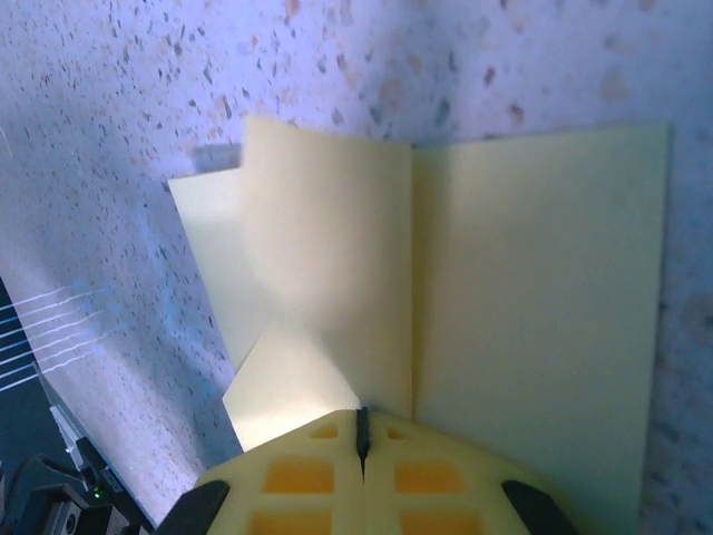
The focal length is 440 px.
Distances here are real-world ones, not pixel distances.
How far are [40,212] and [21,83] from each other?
88 millimetres

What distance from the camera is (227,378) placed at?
0.142 meters

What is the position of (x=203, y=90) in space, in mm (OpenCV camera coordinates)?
(-34, -40, 96)

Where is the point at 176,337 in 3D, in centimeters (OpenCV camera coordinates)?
(-6.8, 2.4, 16.2)

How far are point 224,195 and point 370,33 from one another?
0.179 ft

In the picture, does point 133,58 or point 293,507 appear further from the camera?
point 133,58

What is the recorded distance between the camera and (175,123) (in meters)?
0.109

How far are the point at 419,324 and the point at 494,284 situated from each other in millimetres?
17

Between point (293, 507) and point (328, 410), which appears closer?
point (293, 507)

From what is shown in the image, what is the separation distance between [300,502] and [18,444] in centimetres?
77.6

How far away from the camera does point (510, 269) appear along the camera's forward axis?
0.059 meters

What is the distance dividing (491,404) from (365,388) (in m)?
0.028

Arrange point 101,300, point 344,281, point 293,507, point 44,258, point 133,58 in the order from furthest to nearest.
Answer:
point 44,258
point 101,300
point 133,58
point 344,281
point 293,507

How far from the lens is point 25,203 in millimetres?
277

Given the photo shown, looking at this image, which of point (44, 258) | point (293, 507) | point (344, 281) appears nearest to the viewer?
point (293, 507)

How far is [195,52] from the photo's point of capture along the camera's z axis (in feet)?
0.305

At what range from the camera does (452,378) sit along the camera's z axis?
0.240 feet

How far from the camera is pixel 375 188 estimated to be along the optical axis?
7.0 cm

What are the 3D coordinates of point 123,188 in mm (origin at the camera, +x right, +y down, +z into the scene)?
(-81, -29, 150)

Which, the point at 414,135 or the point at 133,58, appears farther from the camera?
the point at 133,58

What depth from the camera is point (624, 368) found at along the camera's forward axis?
5.3 centimetres

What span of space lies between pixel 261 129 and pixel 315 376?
55 mm

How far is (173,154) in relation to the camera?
0.115 meters
